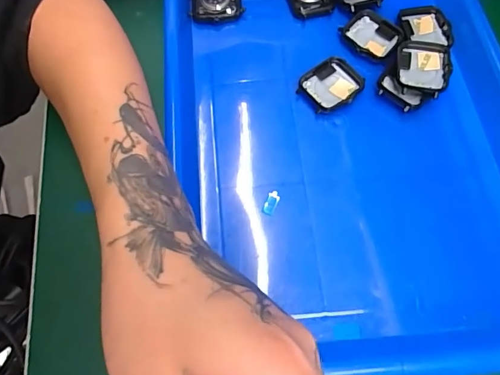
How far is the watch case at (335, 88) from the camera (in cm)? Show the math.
Opposite edges: (310, 102), (350, 66)
Actual span ≈ 4.1 cm
Span in pixels = √((350 − 310)² + (102 − 66)²) = 54 px
Focal length ≈ 410 px
Distance from the camera = focal length × actual span ÷ span in pixels = 410 × 4.1 ÷ 54 = 31.1 cm
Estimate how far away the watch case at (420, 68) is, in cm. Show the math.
Opposite edges: (395, 68), (451, 68)
Actual span ≈ 4.3 cm
Span in pixels = 451 − 395 = 56 px
Distance from the camera = focal length × actual span ÷ span in pixels = 410 × 4.3 ÷ 56 = 31.5 cm
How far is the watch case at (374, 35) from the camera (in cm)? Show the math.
Opposite edges: (351, 17), (393, 51)
Actual span ≈ 4.4 cm
Span in pixels = √((393 − 351)² + (51 − 17)²) = 54 px
Distance from the camera = focal length × actual span ÷ span in pixels = 410 × 4.4 ÷ 54 = 33.4 cm
